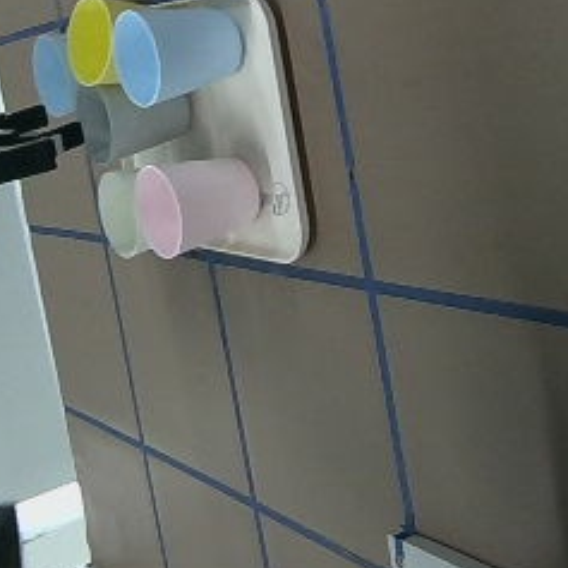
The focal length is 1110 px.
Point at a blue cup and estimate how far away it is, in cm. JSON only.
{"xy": [176, 51], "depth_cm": 85.7}
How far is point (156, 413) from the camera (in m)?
1.195
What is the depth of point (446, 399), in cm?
76.9
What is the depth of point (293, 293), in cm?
91.0
